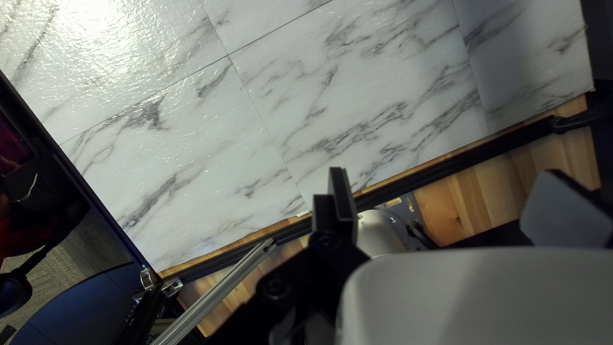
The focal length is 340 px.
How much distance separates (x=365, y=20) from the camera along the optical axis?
462 mm

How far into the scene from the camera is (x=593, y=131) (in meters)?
0.52

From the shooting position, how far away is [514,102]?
0.50 metres

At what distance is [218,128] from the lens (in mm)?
518

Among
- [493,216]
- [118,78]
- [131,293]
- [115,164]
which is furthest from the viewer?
[131,293]

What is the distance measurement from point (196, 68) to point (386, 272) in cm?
47.5

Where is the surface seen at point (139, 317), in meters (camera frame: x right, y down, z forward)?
(-0.254, 0.231, 0.543)

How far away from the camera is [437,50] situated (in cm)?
47.4

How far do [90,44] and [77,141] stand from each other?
0.494 ft

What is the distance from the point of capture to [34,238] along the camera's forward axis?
1.05 meters

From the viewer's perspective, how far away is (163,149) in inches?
20.88

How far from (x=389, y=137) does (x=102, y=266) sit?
169.0 centimetres

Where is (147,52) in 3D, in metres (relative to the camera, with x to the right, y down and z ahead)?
(-0.213, -0.173, 0.478)

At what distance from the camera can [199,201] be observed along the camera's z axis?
1.844ft

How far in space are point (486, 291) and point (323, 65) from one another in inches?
17.78

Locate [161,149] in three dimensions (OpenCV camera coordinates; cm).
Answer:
(-21.3, -3.9, 53.0)

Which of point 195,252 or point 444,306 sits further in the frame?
point 195,252

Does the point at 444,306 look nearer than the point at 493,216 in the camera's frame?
Yes

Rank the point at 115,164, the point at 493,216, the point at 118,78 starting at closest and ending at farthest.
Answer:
the point at 118,78 → the point at 115,164 → the point at 493,216

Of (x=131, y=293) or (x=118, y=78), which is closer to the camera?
(x=118, y=78)

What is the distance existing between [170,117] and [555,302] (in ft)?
1.71

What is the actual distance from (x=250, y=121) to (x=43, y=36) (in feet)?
1.01

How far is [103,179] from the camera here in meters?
0.55
